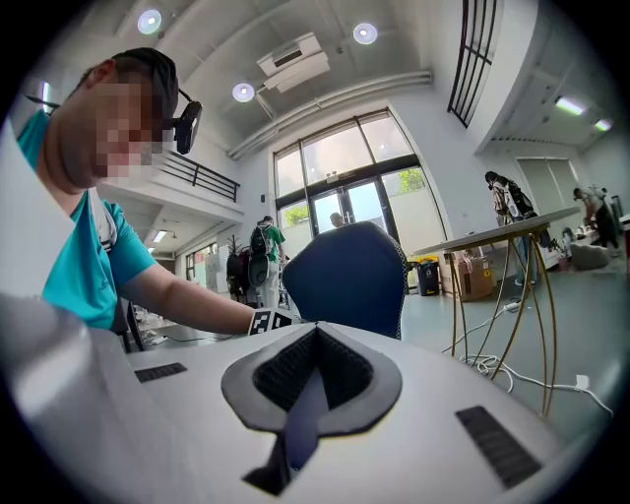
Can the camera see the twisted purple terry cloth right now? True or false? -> False
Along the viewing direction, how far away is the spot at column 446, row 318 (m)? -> Around 1.12 meters
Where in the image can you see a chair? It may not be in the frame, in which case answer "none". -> column 349, row 280
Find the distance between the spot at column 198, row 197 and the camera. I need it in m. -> Around 2.69 meters
